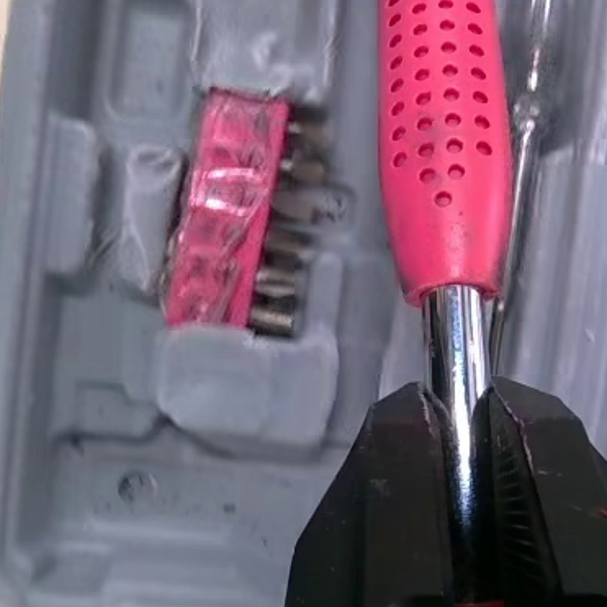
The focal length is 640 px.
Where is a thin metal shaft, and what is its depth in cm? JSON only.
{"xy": [455, 336], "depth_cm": 10.0}
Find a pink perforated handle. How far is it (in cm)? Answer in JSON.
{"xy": [444, 148], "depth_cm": 10.6}
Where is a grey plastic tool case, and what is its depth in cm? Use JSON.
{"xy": [149, 467], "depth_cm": 12.5}
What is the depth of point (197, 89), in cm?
11.9
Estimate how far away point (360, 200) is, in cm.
13.1
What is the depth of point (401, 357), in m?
0.126
